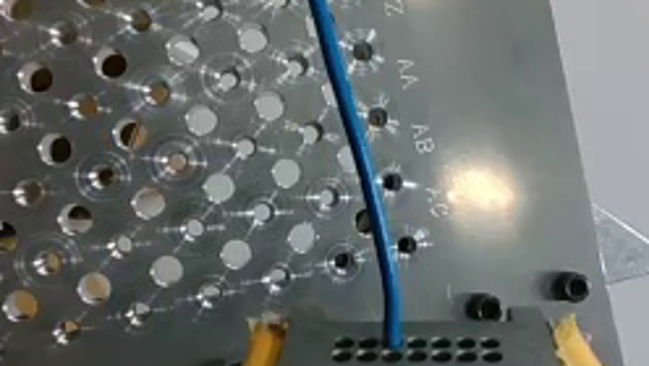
what depth is pixel (17, 105) at
Give it in inches. Answer: 8.9 in.
Check whether the distance from the camera to pixel (289, 301) is below 5 in. Reply YES or NO. Answer: NO.
What distance separates pixel (66, 53) from pixel (176, 134) (inches)? Answer: 1.4 in.
